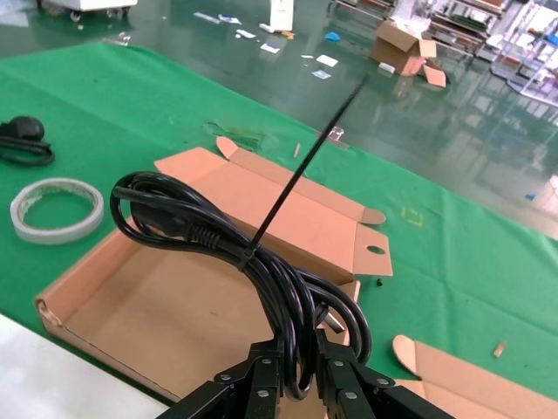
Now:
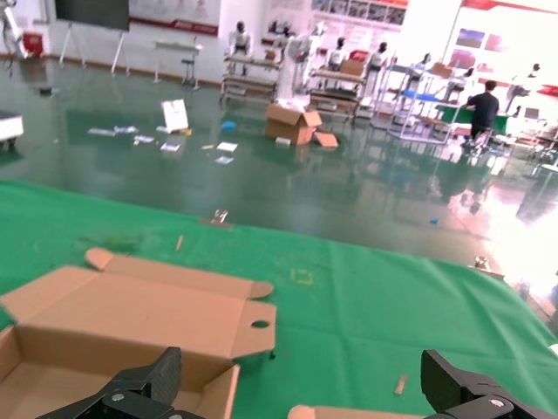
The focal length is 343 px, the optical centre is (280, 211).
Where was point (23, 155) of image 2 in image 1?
[134, 27]
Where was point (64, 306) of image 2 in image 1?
[205, 183]
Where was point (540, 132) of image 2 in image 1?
out of view
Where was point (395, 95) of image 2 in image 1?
[534, 39]
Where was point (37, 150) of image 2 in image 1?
[144, 24]
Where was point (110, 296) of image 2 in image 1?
[240, 185]
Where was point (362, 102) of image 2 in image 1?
[489, 40]
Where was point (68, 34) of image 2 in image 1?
out of view
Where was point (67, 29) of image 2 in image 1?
out of view
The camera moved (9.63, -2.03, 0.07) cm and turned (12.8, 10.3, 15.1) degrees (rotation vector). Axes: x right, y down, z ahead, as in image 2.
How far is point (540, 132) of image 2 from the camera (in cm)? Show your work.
Match in image 1: out of view, so can't triangulate
Depth by eye ~ 588.2 cm
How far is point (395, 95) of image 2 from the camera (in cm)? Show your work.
Match in image 1: (534, 39)
Lens distortion: small
Corrected for the turn = (534, 39) rotated by (-12.8, -10.3, -15.1) degrees = (399, 96)
Disparity in x = 399 - 395 = 4 px, too small to triangulate
Depth by eye ~ 636.3 cm
